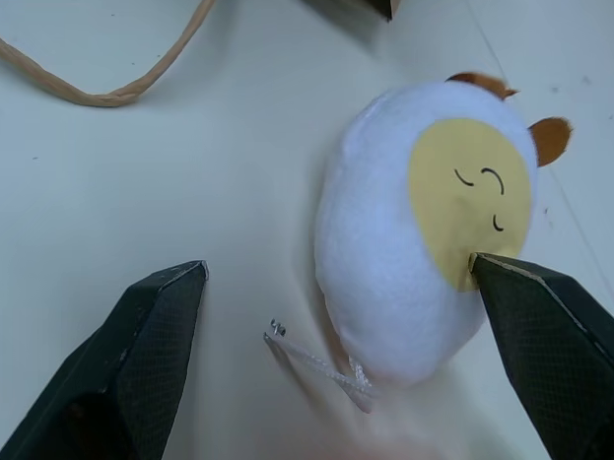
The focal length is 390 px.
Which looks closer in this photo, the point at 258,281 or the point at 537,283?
the point at 537,283

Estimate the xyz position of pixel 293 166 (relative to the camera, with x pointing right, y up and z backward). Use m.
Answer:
(-0.005, 0.021, -0.130)

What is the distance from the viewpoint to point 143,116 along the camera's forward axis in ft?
0.362

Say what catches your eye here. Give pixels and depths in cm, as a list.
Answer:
- white-and-yellow egg toy (407, 280): 9.5 cm

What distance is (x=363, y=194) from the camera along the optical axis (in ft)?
0.321

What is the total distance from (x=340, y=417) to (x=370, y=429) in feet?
0.034

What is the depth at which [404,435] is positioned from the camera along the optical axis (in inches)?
4.51

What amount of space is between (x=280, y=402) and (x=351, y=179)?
0.205 feet

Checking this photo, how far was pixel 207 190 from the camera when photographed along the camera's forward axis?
114 millimetres

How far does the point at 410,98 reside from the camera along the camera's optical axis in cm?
11.4

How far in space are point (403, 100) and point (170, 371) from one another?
0.093 meters

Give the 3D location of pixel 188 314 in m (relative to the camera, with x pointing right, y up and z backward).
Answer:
(-0.026, -0.019, -0.086)

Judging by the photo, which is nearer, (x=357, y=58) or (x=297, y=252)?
(x=297, y=252)

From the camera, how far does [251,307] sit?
109 millimetres

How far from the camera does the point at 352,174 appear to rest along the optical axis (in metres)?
0.102

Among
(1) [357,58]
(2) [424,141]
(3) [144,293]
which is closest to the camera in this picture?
(3) [144,293]

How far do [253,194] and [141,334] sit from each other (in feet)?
0.206

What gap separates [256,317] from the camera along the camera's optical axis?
10.8 cm
